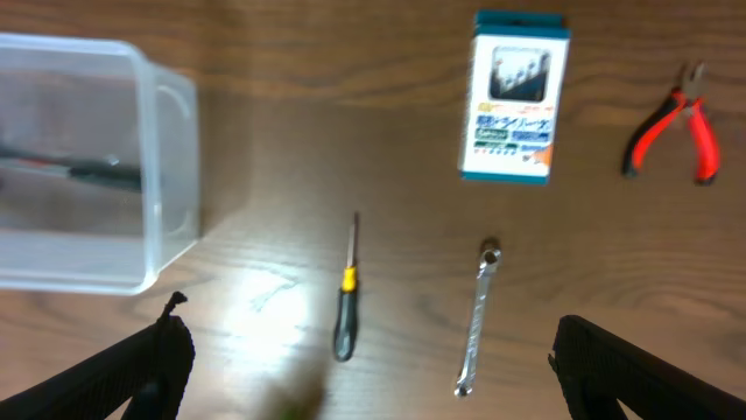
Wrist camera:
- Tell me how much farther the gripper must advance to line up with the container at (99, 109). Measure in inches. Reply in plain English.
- Roughly 11.7 inches.
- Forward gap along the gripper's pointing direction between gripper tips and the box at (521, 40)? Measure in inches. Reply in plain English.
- 10.8 inches ahead.
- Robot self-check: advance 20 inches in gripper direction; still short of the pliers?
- No.
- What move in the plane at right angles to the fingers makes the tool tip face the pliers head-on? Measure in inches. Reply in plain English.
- Shift it 11.0 inches to the right and 0.8 inches up.
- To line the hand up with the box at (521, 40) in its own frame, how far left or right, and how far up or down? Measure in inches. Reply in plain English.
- Aligning the claw with the box at (521, 40) in the gripper frame takes 5.0 inches to the right and 2.7 inches up.
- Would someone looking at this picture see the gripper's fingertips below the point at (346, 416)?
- No.
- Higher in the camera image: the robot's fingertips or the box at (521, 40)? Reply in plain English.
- In the camera image, the box at (521, 40) appears higher than the robot's fingertips.
